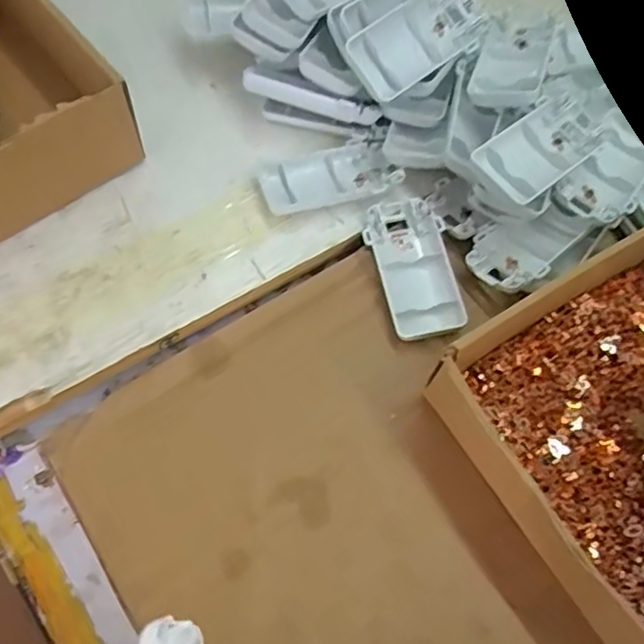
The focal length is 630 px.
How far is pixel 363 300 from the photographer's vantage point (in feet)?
1.338

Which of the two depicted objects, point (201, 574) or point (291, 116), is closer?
point (201, 574)

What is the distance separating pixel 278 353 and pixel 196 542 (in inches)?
4.73

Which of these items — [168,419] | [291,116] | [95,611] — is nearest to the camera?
[95,611]

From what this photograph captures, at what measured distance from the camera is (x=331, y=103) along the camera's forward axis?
415 mm

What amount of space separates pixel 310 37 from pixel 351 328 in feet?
0.648

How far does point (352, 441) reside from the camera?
369mm

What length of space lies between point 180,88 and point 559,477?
368mm

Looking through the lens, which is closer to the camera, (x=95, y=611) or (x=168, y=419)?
(x=95, y=611)

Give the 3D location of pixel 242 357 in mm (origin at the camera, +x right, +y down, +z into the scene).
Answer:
(-49, 22, 390)

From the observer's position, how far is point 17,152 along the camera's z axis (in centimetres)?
35.0

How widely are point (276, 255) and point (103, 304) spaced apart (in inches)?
4.39

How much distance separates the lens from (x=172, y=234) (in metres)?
0.408

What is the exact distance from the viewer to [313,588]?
13.34 inches

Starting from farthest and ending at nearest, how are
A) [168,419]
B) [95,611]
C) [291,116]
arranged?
[291,116]
[168,419]
[95,611]

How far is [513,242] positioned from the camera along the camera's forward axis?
0.411 metres

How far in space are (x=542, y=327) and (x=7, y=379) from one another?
31.5cm

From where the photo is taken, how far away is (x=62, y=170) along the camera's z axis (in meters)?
0.379

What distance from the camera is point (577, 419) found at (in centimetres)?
36.9

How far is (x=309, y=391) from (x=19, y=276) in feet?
0.625

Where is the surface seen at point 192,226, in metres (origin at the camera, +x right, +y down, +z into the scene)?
(-0.085, -0.063, 0.412)

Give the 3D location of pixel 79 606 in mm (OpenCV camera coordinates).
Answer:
(-129, 151, 334)

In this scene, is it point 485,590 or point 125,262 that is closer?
point 485,590
